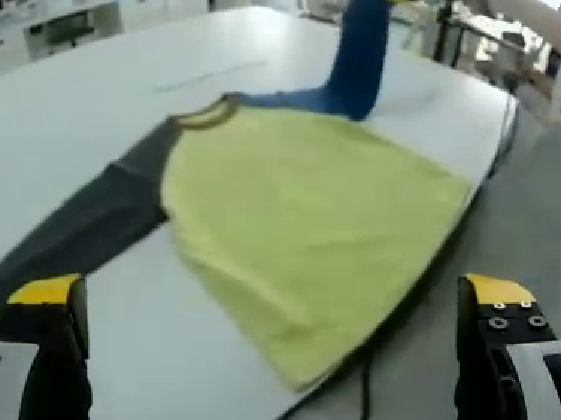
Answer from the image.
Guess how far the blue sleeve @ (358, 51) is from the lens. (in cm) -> About 46.8 centimeters
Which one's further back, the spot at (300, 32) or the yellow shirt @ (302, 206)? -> The spot at (300, 32)
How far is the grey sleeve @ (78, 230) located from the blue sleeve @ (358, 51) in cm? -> About 49.8 centimeters
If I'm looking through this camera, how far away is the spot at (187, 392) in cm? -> About 22.6 centimeters
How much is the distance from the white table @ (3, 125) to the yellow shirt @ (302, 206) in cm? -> About 66.0 centimeters
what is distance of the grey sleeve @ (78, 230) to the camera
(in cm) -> About 32.8 centimeters
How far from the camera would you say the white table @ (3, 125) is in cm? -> About 48.0 centimeters
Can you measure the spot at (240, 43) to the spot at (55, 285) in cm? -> About 88.5 centimeters
